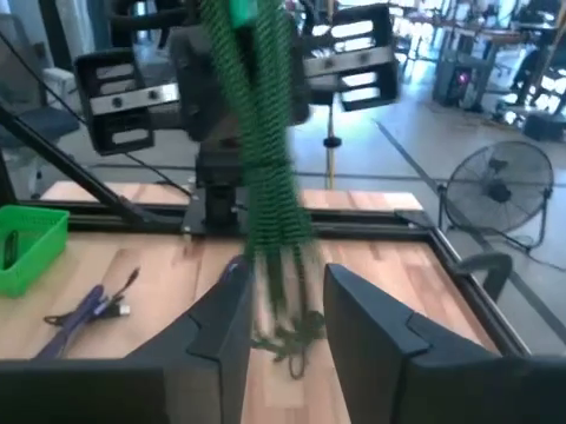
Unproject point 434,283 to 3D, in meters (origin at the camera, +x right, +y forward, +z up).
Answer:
(0.229, 0.598, -0.109)

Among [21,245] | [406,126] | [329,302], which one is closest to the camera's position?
[329,302]

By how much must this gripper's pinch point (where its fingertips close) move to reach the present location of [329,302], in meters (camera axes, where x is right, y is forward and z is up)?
(0.010, -0.011, -0.004)

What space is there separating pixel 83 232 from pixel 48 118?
214.8 centimetres

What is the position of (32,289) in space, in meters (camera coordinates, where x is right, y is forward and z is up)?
(-0.350, 0.505, -0.108)

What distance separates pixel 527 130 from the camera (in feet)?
13.297

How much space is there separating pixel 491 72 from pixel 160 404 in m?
5.420

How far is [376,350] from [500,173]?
7.936ft

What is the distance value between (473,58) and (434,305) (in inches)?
192.57

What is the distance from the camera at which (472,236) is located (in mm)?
2337

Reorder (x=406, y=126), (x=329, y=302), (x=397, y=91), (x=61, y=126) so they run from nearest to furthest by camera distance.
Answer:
(x=329, y=302) → (x=397, y=91) → (x=61, y=126) → (x=406, y=126)

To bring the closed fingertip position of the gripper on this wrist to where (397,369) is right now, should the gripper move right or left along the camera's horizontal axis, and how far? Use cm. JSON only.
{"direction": "right", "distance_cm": 1.7}

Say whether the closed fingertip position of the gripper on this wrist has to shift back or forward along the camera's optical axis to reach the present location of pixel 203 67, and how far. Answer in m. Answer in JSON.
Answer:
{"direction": "forward", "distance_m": 0.085}

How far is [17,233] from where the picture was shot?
1.884 ft

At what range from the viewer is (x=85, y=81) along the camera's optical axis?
20.6cm

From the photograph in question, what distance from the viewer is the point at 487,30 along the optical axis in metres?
4.331

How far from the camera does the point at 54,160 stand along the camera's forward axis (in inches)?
22.24

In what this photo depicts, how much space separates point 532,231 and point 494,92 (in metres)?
2.923

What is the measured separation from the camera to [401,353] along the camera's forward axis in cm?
6.3

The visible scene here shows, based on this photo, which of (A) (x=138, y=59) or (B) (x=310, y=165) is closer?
(A) (x=138, y=59)

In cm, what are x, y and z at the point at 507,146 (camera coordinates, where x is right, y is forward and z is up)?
(121.8, 216.9, 35.7)

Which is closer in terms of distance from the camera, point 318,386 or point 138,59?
point 138,59

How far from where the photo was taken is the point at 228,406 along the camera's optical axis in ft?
0.198

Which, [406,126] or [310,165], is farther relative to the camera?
[406,126]

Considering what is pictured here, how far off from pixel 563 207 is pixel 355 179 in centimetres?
142.3

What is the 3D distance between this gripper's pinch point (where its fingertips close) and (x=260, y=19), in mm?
89

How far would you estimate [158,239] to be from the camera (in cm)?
63.1
